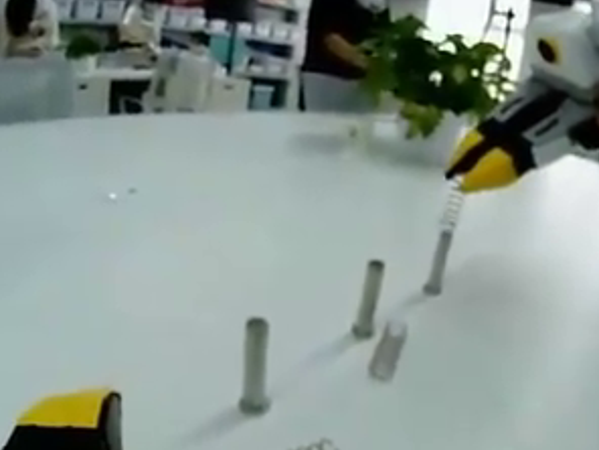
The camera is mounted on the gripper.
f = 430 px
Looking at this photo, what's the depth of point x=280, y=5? Close to 498.0 cm.
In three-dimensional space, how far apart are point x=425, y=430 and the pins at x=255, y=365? The distance is about 10.3 cm.
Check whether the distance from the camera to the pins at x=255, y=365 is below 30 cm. Yes.
